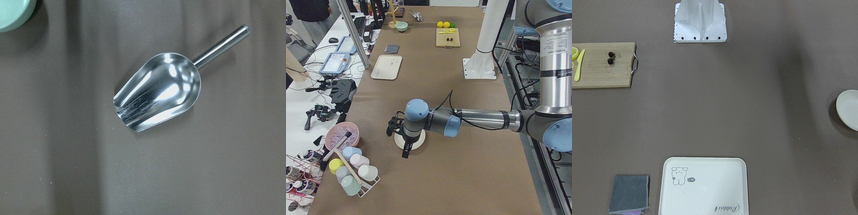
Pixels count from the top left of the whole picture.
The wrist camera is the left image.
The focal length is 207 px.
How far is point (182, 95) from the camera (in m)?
0.342
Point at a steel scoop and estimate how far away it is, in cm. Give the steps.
Location: (156, 92)
Edge pixels: (173, 52), (197, 98)
Span in the image = √((197 − 173)² + (98 − 52)²) = 52 px
Actual span ≈ 8.0 cm
Depth = focal length × actual span ÷ span in the image = 207 × 8.0 ÷ 52 = 31.8 cm
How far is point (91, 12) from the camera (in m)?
0.350
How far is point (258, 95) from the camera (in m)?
0.372
